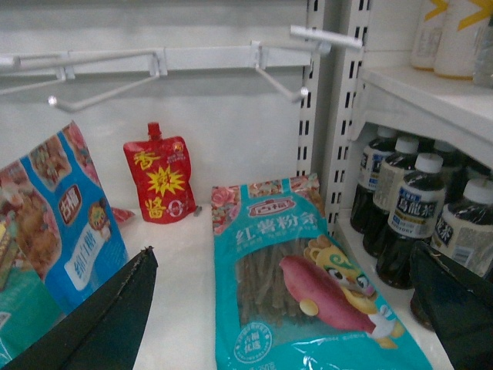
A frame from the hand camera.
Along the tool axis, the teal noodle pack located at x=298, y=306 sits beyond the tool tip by fifteen centimetres.
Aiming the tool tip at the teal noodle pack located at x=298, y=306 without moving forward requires four centimetres to the right and twenty-one centimetres down.
